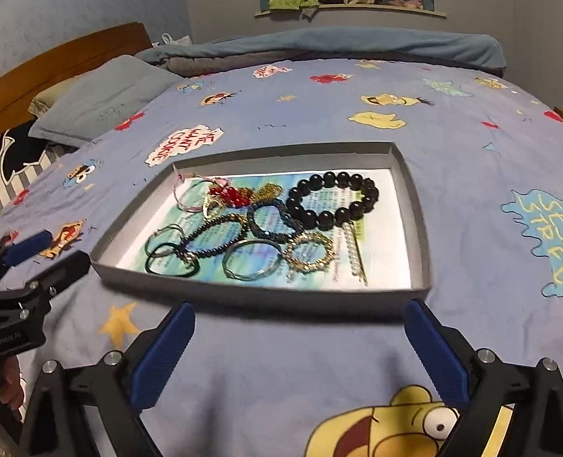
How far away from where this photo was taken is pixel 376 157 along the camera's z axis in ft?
0.883

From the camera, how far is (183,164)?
337 millimetres

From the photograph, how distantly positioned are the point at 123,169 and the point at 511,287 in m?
0.605

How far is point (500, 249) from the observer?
0.542ft

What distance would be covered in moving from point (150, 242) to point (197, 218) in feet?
0.195

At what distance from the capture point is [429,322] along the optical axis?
0.271 feet

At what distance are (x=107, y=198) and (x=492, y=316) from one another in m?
0.519

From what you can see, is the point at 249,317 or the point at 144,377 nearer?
the point at 144,377

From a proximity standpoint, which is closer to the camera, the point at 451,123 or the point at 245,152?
the point at 245,152

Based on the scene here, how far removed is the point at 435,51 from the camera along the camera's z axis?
75.4 cm

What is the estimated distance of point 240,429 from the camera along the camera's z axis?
12.4 centimetres

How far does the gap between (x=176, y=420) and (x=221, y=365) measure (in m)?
0.056

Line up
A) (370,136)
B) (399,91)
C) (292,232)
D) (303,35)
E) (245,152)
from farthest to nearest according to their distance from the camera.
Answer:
1. (303,35)
2. (399,91)
3. (370,136)
4. (245,152)
5. (292,232)

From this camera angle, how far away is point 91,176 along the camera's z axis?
466 mm

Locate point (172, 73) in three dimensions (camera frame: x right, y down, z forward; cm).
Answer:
(-56.4, -78.1, 106.7)

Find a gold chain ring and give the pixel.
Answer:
(309, 252)

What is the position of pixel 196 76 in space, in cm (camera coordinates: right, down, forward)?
(-42.9, -74.9, 107.9)

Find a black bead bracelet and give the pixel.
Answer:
(334, 203)

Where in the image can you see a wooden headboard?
[46,68]

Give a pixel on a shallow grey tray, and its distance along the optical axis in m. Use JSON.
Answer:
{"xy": [417, 208], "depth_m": 0.177}

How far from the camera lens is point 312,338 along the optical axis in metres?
0.152
